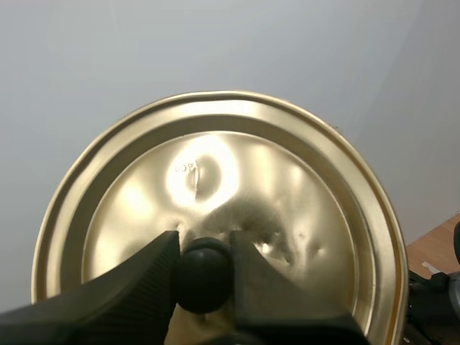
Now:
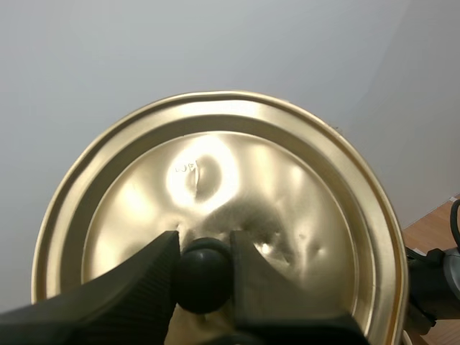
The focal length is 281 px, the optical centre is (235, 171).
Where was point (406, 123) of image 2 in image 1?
[412, 136]
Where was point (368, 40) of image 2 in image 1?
[373, 54]
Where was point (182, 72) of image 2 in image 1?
[190, 86]
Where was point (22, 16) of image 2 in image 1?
[39, 34]
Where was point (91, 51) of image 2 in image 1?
[103, 66]
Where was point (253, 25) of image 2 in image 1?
[260, 40]
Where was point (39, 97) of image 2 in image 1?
[52, 110]
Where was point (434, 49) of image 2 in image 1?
[440, 62]
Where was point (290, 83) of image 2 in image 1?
[296, 96]
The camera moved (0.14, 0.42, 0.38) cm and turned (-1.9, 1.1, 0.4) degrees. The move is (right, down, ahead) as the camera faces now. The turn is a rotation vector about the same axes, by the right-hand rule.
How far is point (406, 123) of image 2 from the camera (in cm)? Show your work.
In image 1: (412, 136)
Lens distortion: small
With the camera's turn undone = (412, 136) rotated by (1.9, -1.1, -0.4) degrees = (405, 126)
Disparity in y = 126 - 123 = 3 px, too small to triangulate
Depth by eye ≈ 55.5 cm
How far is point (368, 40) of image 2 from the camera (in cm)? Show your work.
In image 1: (373, 54)
Lens distortion: small
With the camera's turn undone = (373, 54) rotated by (1.9, -1.1, -0.4) degrees = (367, 43)
Disparity in y = 43 - 40 = 3 px, too small to triangulate
Depth by eye ≈ 47.5 cm
